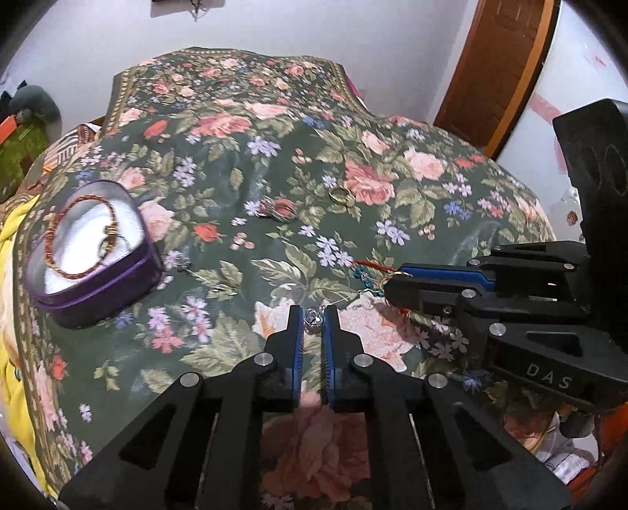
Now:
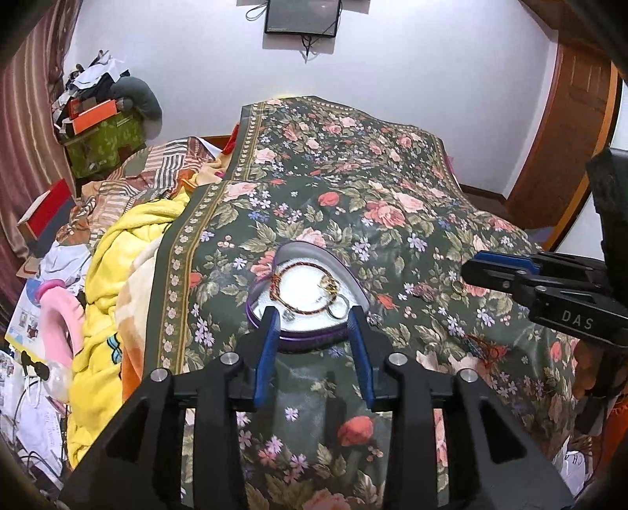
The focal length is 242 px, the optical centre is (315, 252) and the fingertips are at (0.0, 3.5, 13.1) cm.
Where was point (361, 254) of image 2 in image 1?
[184, 178]
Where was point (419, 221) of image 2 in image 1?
[272, 123]
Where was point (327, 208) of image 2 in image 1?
[151, 140]
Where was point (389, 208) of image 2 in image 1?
[230, 118]
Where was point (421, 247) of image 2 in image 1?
[270, 151]
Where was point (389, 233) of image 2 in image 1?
[220, 143]
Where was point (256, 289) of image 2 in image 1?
[35, 257]
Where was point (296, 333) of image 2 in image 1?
[52, 297]
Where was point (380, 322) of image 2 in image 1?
[187, 263]
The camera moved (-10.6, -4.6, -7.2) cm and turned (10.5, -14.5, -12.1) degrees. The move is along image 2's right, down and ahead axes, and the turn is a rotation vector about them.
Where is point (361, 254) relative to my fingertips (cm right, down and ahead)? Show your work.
Same point in image 1: (184, 178)
Lens distortion: too large to triangulate
Estimated depth ≈ 28.1 cm
Right of the camera ≈ 5.5 cm
Down from the camera ≈ 0.1 cm
From the fingertips = (right, down, depth) - fingertips = (5.5, 0.1, 28.1) - (0.0, 3.5, 13.1) = (5.5, -3.4, 15.0) cm
Would the fingertips close on that exact spot? no
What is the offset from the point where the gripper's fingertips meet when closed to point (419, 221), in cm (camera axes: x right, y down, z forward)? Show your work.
Same point in image 1: (272, 123)
Lens distortion: too large to triangulate
Estimated depth ≈ 31.2 cm
Right of the camera ≈ 14.5 cm
Down from the camera ≈ -4.3 cm
From the fingertips = (right, down, depth) - fingertips = (14.5, -4.3, 31.2) - (0.0, 3.5, 13.1) = (14.5, -7.8, 18.1) cm
Would the fingertips close on that exact spot? no
